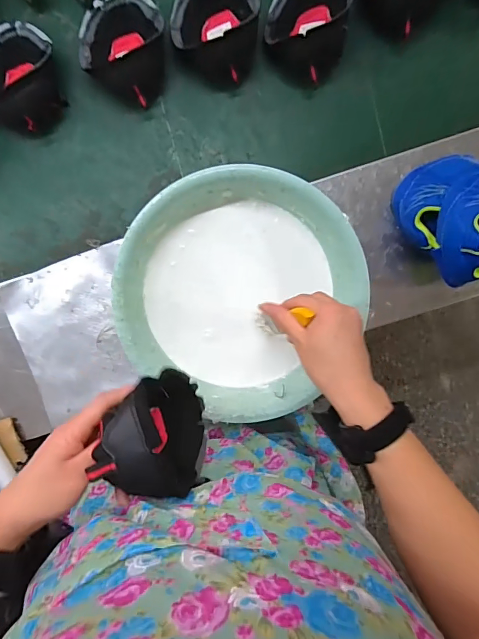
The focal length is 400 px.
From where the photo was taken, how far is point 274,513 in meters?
0.281

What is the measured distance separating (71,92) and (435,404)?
139.0cm

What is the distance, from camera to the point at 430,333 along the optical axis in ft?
4.492

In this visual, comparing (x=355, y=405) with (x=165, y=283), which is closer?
(x=355, y=405)

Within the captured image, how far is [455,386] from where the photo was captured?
1405mm

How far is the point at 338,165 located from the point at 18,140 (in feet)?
1.556

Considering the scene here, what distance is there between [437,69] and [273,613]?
2.348 ft

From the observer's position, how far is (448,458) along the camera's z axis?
1459 millimetres

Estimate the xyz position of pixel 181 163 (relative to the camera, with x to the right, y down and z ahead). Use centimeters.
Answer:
(-8.8, -23.3, 60.6)

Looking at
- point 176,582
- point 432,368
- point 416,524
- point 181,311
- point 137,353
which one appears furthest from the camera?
point 432,368

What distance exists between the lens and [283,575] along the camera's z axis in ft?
0.665

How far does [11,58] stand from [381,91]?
53.4 cm

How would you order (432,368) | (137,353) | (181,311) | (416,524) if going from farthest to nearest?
(432,368), (181,311), (137,353), (416,524)

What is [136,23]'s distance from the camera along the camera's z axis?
1.846 feet

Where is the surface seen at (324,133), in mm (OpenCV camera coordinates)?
(128, -281, 620)

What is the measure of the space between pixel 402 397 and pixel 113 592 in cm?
137.0

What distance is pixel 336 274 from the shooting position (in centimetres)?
54.6

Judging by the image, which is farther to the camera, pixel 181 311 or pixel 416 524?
pixel 181 311

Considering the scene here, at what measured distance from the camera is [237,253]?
550 millimetres

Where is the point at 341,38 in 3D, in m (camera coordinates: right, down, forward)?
(0.134, -0.373, 0.548)

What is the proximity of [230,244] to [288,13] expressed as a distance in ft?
1.123

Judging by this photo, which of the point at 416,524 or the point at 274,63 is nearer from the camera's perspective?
the point at 416,524

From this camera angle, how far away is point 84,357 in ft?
1.951
